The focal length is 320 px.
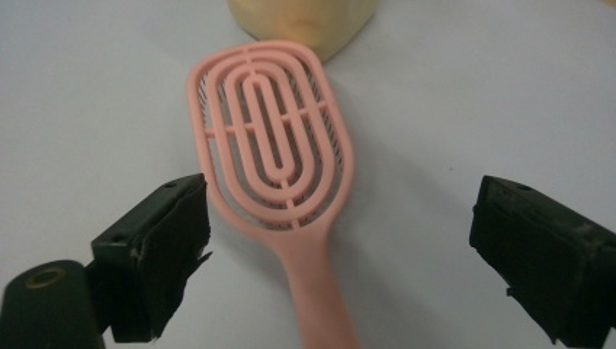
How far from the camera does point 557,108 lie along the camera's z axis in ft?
0.653

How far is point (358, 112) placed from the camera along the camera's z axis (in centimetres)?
19.8

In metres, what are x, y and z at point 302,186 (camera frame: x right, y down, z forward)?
(-0.002, 0.006, 0.150)

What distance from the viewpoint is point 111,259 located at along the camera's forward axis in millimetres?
60

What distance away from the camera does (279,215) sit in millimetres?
147

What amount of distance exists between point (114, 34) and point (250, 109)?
0.136m

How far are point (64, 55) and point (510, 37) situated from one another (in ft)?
1.007

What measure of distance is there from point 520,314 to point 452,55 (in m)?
0.161

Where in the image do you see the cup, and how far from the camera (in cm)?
[301,19], 16.6 cm

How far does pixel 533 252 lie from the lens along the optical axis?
0.231 ft

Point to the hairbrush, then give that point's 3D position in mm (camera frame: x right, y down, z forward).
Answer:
(273, 150), at (-17, -12, 159)

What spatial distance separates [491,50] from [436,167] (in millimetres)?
100

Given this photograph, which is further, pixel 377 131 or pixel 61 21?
pixel 61 21

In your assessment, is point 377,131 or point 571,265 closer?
point 571,265

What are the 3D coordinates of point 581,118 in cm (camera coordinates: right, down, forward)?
(17.2, -3.5, 19.7)

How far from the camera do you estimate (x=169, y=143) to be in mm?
190

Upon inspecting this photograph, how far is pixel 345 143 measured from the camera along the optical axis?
0.498 feet

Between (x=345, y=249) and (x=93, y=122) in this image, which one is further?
(x=93, y=122)

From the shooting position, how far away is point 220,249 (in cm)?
16.9
